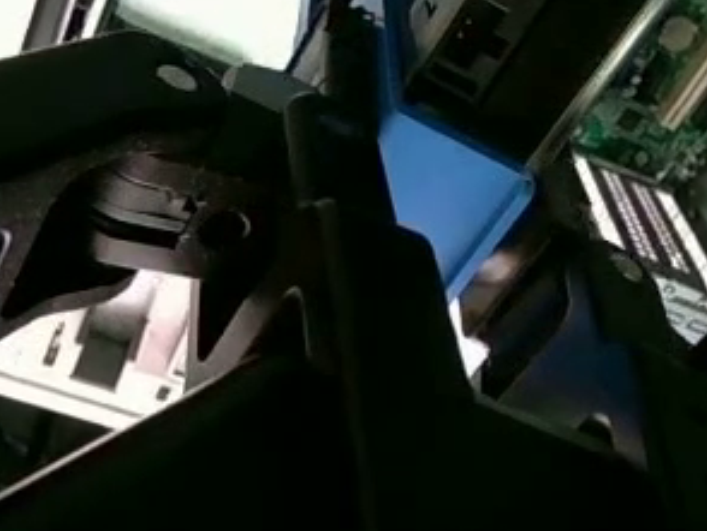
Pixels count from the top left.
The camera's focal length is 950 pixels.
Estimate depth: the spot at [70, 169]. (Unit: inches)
roughly 3.6 inches
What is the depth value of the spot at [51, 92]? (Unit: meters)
roughly 0.094 meters
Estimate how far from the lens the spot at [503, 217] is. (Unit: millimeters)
roughly 134 millimeters
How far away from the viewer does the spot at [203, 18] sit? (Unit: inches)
roughly 13.4 inches
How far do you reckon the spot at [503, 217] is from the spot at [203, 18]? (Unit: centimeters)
roughly 23.6 centimeters
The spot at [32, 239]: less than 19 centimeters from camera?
yep
